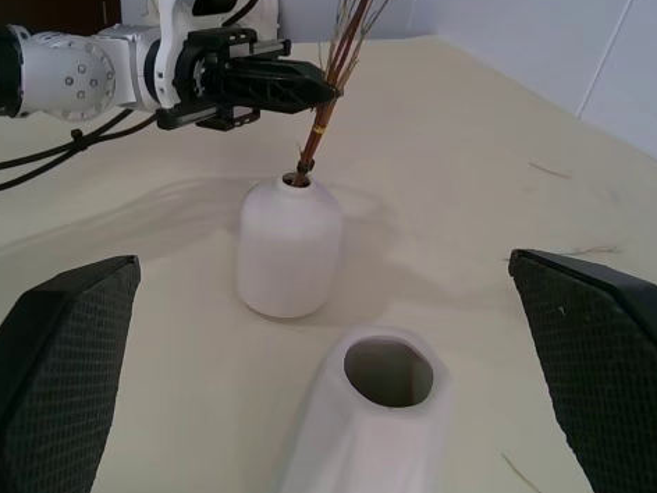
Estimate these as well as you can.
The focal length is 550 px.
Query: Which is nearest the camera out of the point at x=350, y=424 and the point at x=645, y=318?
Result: point at x=645, y=318
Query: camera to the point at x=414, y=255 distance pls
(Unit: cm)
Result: 47.9
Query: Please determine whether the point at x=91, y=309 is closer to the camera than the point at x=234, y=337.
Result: yes
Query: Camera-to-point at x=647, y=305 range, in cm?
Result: 7.6
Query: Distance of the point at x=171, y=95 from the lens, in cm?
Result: 35.5
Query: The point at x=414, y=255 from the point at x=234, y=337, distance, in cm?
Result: 18.1
